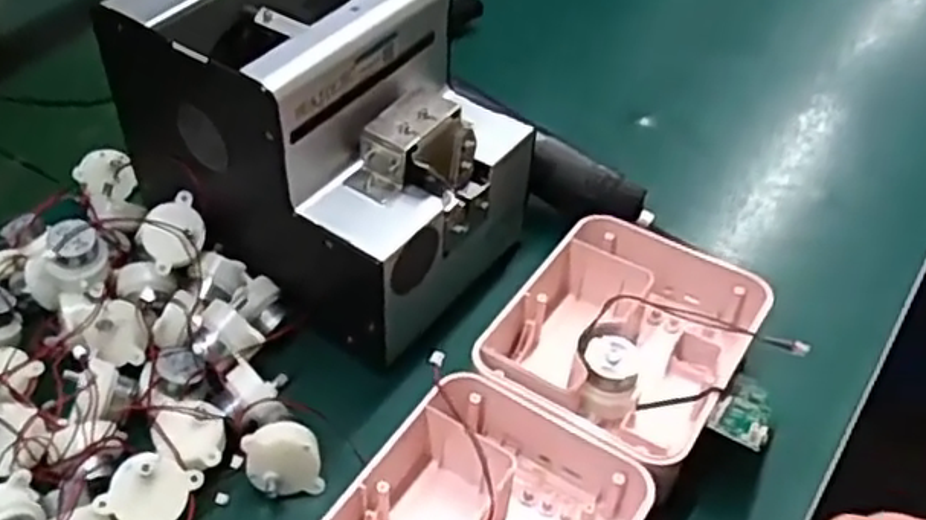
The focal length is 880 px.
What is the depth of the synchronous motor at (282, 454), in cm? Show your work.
Edges: (244, 460), (321, 460)
True size ≈ 3.4 cm
Size in pixels = 321 - 244 = 77 px
Distance from the camera = focal length * true size / size in pixels = 880 * 3.4 / 77 = 38.9 cm
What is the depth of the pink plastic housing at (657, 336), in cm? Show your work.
Edges: (533, 273), (726, 383)
True size ≈ 10.7 cm
Size in pixels = sqrt((726 - 533)^2 + (383 - 273)^2) = 222 px
Distance from the camera = focal length * true size / size in pixels = 880 * 10.7 / 222 = 42.4 cm
